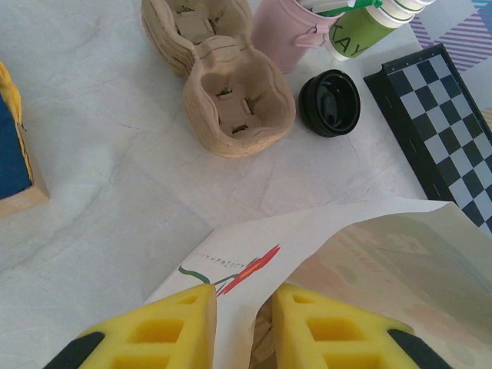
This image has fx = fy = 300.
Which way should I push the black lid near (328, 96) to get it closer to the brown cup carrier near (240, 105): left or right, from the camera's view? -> left
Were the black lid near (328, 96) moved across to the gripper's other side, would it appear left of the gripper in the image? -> yes
